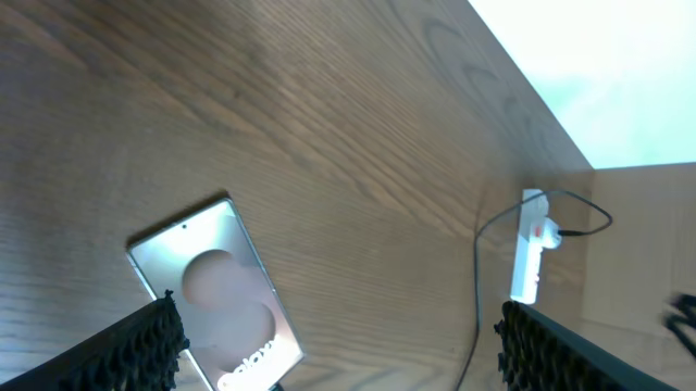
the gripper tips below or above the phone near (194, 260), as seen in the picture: below
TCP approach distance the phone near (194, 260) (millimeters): 137
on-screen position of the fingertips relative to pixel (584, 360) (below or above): above
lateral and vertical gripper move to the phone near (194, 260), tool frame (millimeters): left 112, down 81
